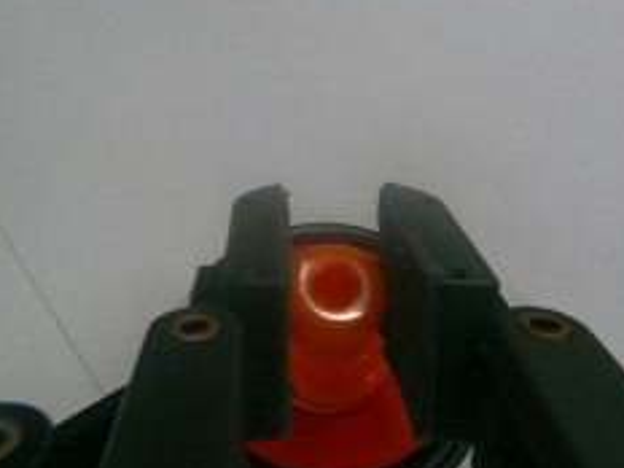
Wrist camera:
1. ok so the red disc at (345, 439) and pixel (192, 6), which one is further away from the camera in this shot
pixel (192, 6)
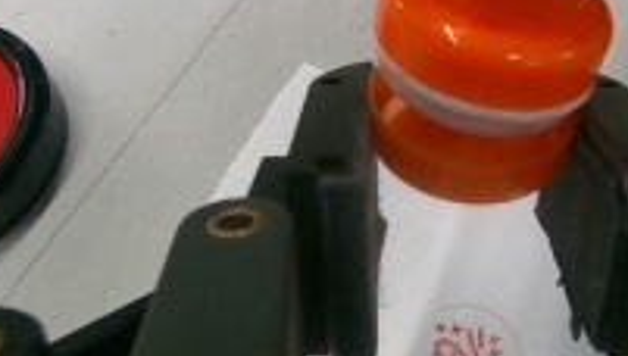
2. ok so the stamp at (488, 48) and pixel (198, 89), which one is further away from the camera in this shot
pixel (198, 89)
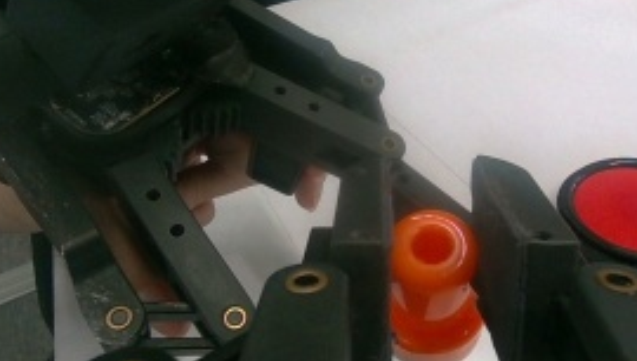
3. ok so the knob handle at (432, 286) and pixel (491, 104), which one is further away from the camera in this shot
pixel (491, 104)
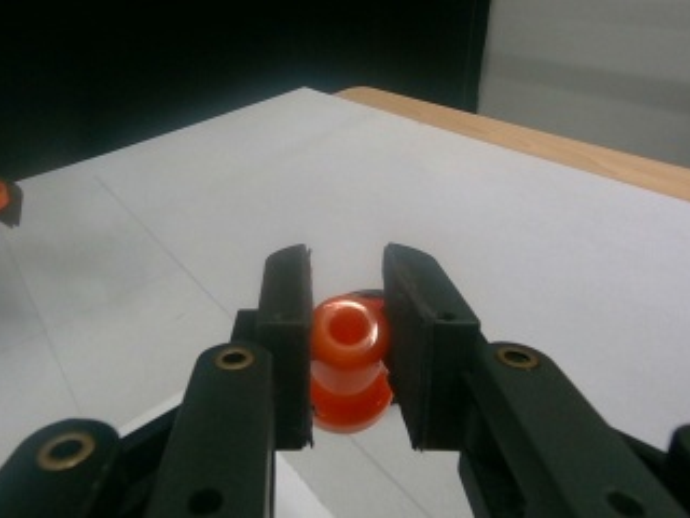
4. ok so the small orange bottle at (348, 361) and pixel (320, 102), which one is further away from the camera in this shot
pixel (320, 102)
